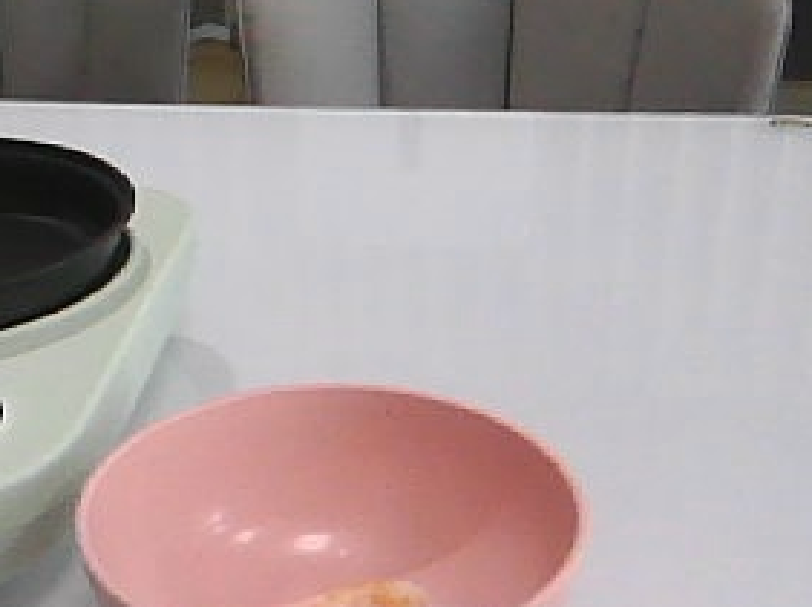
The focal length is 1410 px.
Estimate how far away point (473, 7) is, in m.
1.323
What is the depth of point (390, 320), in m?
0.617
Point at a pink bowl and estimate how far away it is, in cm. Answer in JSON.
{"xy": [249, 504], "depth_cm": 41.8}
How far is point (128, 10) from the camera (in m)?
1.722
